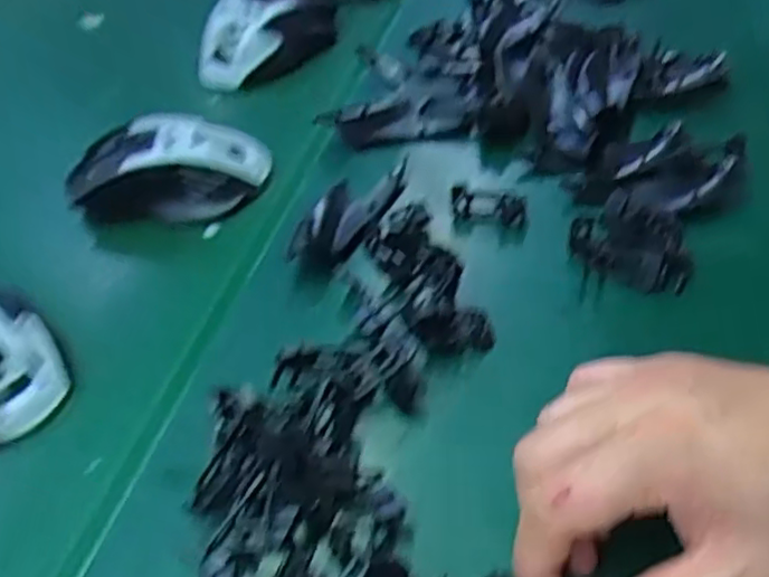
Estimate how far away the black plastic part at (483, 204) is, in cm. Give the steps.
Edges: (450, 202), (526, 211)
Actual size: about 4.4 cm
Size in pixels = sqrt((526 - 450)^2 + (211 - 202)^2) = 77 px
Focal length: about 760 px
Distance from the camera = focal length * actual size / size in pixels = 760 * 4.4 / 77 = 43.4 cm
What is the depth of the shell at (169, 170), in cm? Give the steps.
Edges: (68, 172), (272, 175)
Actual size: about 11.9 cm
Size in pixels = sqrt((272 - 68)^2 + (175 - 172)^2) = 204 px
Distance from the camera = focal length * actual size / size in pixels = 760 * 11.9 / 204 = 44.3 cm
